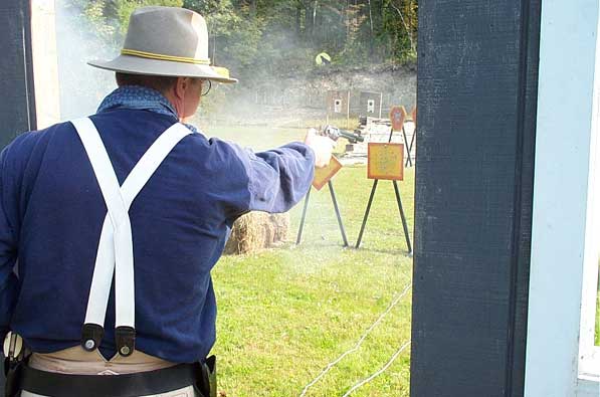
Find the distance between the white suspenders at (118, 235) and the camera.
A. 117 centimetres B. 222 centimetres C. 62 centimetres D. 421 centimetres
B.
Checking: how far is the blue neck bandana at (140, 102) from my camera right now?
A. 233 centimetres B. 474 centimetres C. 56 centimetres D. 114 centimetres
A.
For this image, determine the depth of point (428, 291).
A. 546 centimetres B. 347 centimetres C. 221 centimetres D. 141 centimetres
C.
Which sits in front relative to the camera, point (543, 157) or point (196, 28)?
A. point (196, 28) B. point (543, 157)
B.
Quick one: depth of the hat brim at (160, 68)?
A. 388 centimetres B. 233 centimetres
B.
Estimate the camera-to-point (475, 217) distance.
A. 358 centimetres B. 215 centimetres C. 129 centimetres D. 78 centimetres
B.
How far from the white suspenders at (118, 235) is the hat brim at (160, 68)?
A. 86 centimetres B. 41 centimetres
B.
